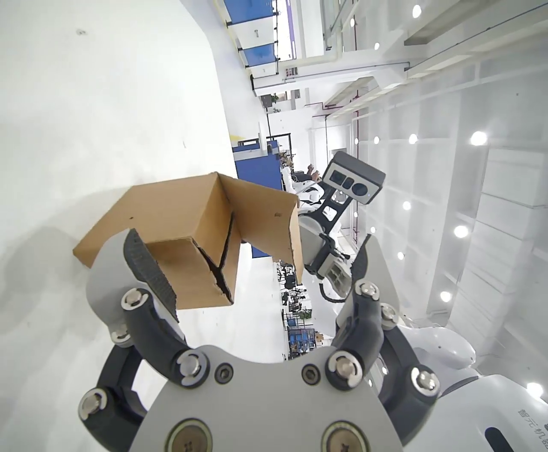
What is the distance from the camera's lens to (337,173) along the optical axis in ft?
0.79

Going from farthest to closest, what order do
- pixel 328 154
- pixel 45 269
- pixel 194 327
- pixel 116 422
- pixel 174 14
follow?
pixel 328 154 → pixel 174 14 → pixel 194 327 → pixel 45 269 → pixel 116 422

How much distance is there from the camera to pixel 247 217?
0.618ft

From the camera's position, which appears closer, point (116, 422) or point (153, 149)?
point (116, 422)

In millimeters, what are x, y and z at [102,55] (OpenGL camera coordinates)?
(-133, 143, -152)

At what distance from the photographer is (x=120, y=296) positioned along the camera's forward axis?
0.07 m

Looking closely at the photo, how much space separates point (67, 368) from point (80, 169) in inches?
4.80

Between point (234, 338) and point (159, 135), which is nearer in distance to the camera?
point (159, 135)

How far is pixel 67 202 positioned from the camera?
0.12m

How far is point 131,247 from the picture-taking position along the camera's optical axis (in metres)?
0.09

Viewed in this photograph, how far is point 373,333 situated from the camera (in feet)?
0.22

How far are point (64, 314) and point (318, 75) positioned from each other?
19.516 feet

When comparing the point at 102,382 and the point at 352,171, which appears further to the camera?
the point at 352,171

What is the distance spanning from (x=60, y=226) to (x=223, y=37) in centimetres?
479.1

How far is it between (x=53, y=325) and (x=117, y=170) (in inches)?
4.58

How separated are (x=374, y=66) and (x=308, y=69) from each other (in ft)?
4.71

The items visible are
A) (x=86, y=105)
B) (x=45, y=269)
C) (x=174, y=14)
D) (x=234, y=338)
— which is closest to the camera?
(x=45, y=269)

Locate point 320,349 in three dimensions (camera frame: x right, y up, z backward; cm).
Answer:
(1.7, -3.8, -6.5)

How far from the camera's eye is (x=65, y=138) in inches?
4.72

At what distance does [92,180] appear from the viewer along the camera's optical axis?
0.14m

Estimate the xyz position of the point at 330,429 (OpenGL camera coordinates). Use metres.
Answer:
(0.015, -0.048, -0.046)

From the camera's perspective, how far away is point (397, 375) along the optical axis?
0.07 m

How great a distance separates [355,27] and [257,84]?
3053 millimetres
